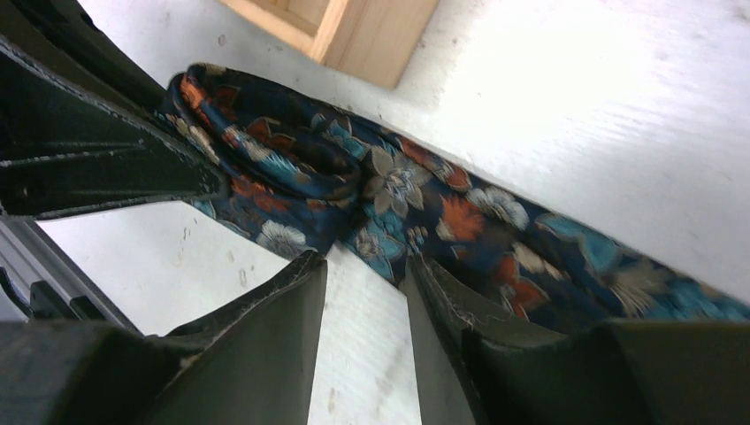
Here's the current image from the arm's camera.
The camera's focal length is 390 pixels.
Tell me how much farther the gripper must advance to line up with the wooden box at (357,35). [centimeters] Round it. Say it as you would aloud. -> Five centimetres
am I lined up on the wooden box to within 3 centimetres -> No
